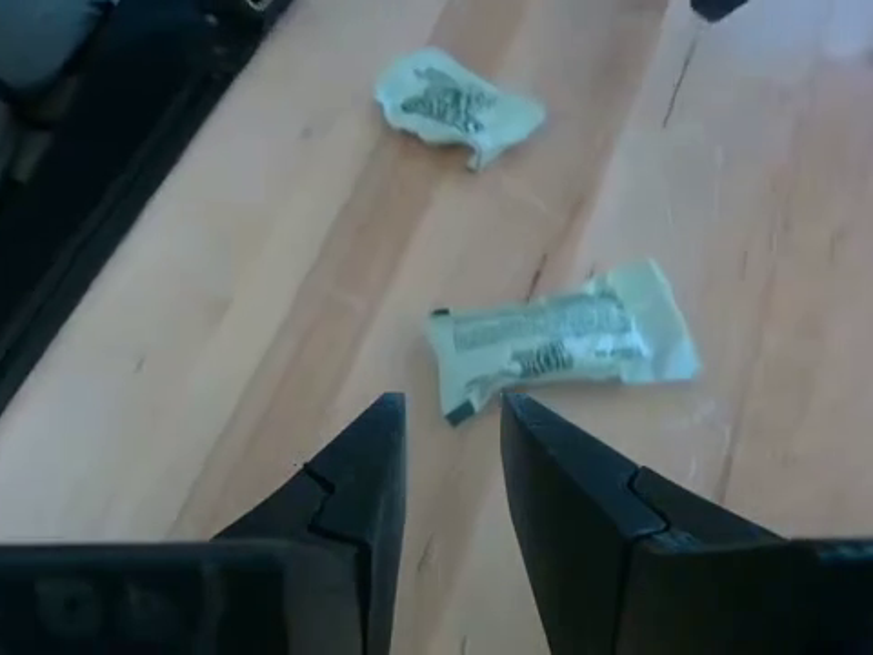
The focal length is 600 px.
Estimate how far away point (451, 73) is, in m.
0.188
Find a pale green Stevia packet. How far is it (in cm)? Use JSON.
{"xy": [604, 333], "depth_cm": 13.4}
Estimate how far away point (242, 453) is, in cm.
14.8
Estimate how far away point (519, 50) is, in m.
0.194
